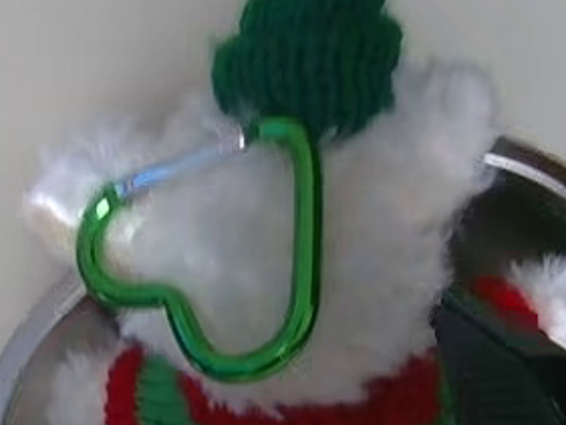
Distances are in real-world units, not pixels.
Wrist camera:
Input: Can you estimate how far pixel column 434, row 238 is from pixel column 285, row 109?
Output: My estimate is 3.2 cm.
Input: Pixel column 206, row 101 — depth?
Output: Roughly 14.2 cm.
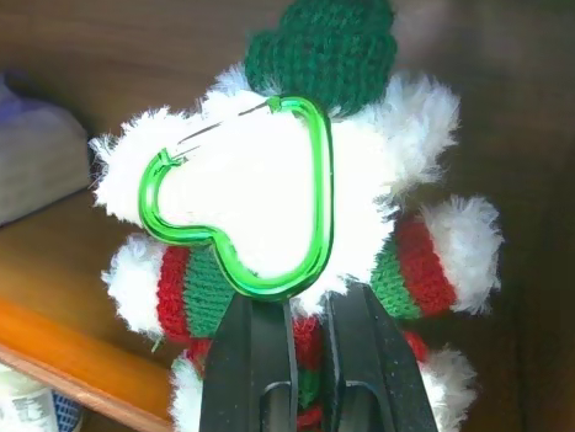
Input: Can you estimate how far pixel column 372, row 284 is from pixel column 302, row 409?
Output: My estimate is 2.9 cm.
Input: Pixel column 175, row 123 — depth?
Output: Roughly 10.5 cm.
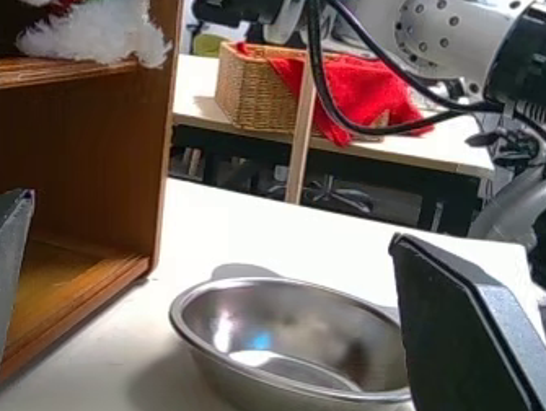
Input: Can you estimate how far pixel column 351, row 8 is from pixel column 471, row 269?
Output: My estimate is 30.7 cm.
Input: Pixel column 297, row 30 — depth?
Output: Roughly 37.7 cm.
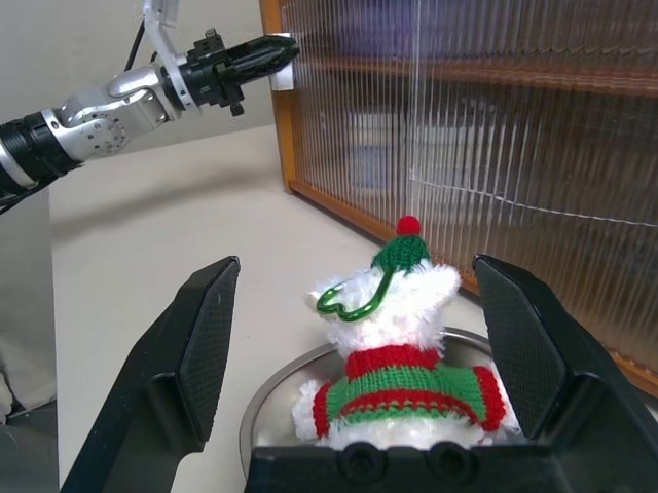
Input: Can you estimate how far the toy seen at column 401, row 348 is from pixel column 596, row 121?
Output: My estimate is 15.8 cm.
Input: Pixel column 596, row 121 — depth?
Output: Roughly 21.1 cm.
